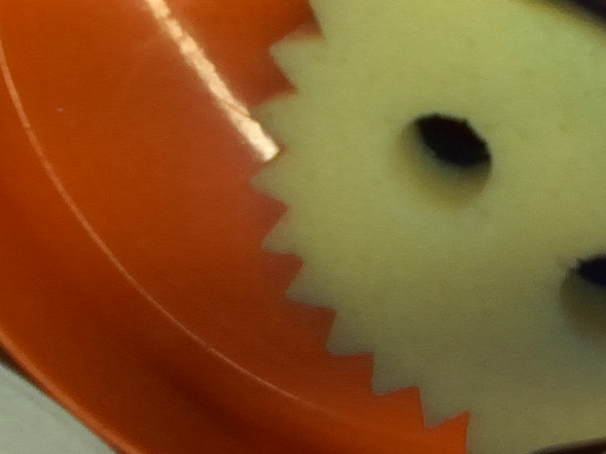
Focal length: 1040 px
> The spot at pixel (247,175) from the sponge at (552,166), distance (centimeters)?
It's about 7.1 centimeters.
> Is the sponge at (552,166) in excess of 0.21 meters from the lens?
no
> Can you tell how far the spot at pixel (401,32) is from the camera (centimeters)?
Its depth is about 15.9 centimeters.
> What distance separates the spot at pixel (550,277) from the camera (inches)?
It's 6.8 inches away.
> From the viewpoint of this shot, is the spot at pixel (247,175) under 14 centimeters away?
no
